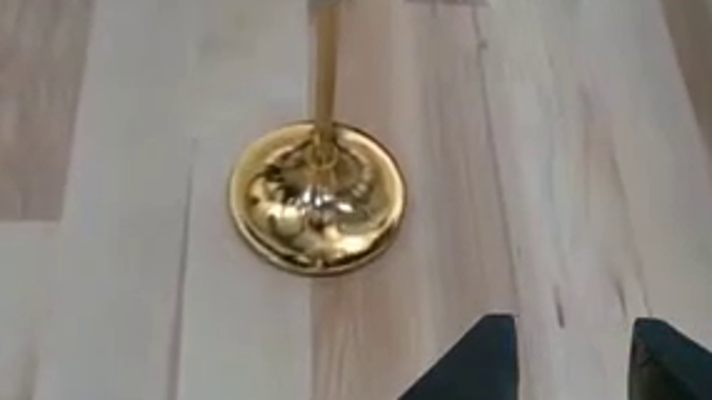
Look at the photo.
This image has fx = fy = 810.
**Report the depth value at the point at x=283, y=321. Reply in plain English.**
It's 11.6 inches away.

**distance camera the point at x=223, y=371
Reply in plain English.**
It's roughly 11.2 inches from the lens.

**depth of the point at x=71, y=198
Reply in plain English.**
The point at x=71, y=198 sits about 12.3 inches away.

